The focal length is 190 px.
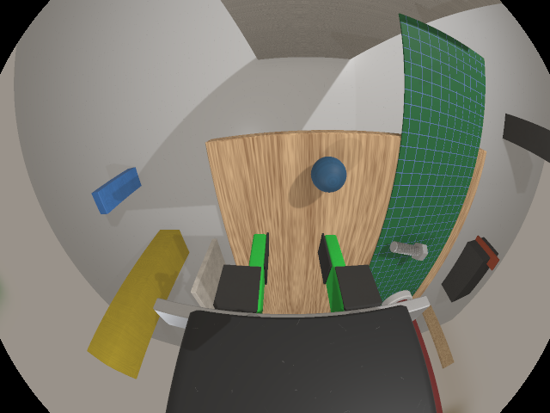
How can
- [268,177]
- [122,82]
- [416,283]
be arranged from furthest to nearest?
1. [122,82]
2. [416,283]
3. [268,177]

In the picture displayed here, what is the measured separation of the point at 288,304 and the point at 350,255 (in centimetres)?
19.2

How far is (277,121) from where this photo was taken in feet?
3.316

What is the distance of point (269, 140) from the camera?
21.9 centimetres

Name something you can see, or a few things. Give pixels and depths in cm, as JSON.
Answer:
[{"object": "ball", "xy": [328, 174], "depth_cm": 19.6}, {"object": "bolt", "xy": [410, 249], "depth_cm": 27.3}]

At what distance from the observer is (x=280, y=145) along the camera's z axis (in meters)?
0.222

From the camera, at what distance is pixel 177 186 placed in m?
1.240

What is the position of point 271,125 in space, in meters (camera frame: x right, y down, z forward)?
(-0.017, -0.466, 1.022)

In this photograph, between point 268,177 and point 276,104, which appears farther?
point 276,104

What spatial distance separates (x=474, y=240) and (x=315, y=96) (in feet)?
8.608

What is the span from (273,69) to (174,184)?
1003 mm

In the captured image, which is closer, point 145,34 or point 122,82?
point 145,34

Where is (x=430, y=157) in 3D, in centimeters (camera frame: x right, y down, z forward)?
(23.1, -7.4, 21.0)

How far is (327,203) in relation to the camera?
26.1 centimetres

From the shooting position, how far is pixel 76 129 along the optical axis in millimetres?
950

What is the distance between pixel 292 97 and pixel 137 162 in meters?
1.187

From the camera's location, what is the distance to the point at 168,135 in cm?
105.0

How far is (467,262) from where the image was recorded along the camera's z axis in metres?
1.413
